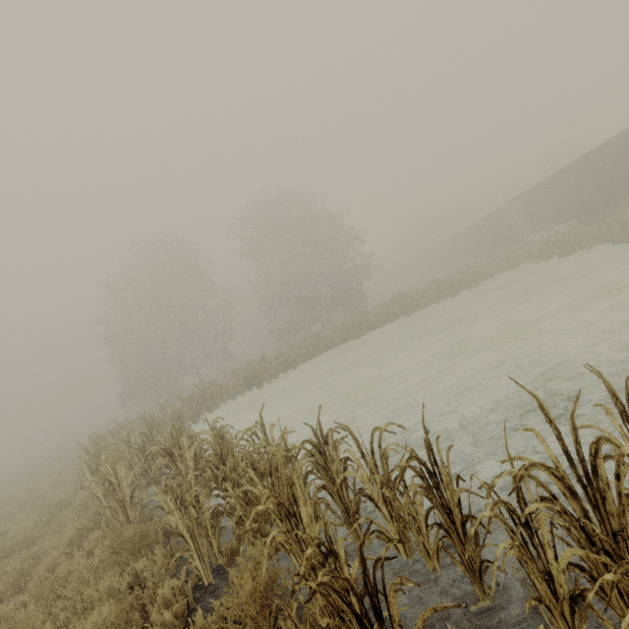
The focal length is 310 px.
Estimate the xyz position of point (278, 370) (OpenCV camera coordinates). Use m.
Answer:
(-2.48, 3.84, 21.73)

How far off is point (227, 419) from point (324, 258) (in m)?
23.5

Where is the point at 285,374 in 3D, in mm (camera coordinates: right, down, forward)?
(-2025, 4222, 21969)

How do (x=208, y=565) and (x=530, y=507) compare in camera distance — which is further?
(x=208, y=565)

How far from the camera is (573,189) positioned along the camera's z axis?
22.0 m

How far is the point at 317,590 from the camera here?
1887 mm

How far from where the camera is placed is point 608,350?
6812mm

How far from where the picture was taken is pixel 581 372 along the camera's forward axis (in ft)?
20.8

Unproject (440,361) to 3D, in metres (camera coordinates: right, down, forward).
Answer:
(4.56, 1.68, 11.35)

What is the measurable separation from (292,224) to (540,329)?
98.3ft

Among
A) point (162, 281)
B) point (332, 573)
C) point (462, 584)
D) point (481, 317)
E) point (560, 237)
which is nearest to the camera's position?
point (332, 573)

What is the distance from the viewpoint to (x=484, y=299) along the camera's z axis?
790 inches

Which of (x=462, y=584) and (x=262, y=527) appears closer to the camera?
(x=462, y=584)

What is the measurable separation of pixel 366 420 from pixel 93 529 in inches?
274

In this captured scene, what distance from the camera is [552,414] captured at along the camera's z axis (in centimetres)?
534

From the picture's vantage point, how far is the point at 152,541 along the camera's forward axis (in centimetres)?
584

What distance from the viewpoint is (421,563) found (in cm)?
352

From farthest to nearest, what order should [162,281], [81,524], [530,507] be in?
[162,281] > [81,524] > [530,507]

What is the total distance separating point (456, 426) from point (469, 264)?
2165cm

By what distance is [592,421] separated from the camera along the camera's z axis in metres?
4.76

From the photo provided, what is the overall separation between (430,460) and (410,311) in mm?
23137

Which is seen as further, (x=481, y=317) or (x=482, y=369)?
(x=481, y=317)
